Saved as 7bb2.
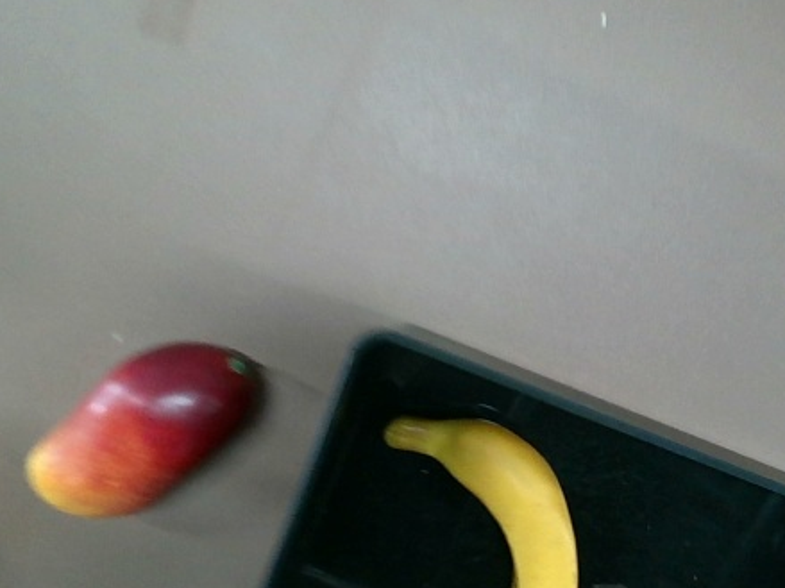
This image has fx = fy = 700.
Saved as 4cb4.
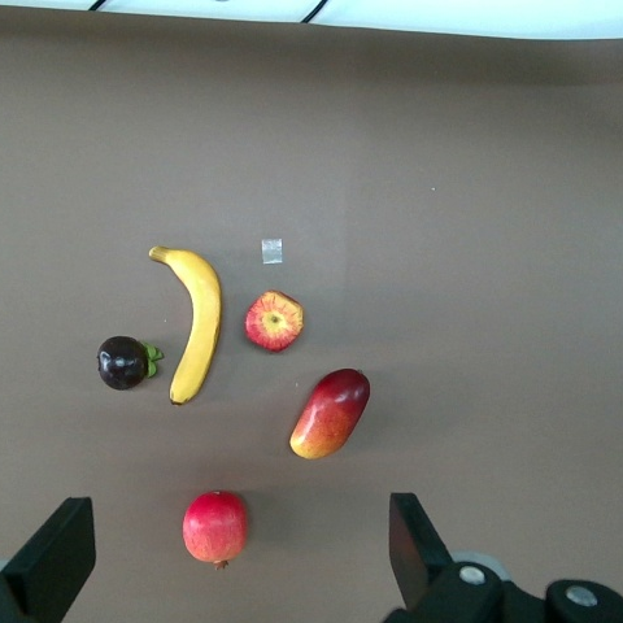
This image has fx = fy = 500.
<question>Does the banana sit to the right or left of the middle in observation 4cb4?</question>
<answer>left</answer>
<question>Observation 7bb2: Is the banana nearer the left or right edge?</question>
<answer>right</answer>
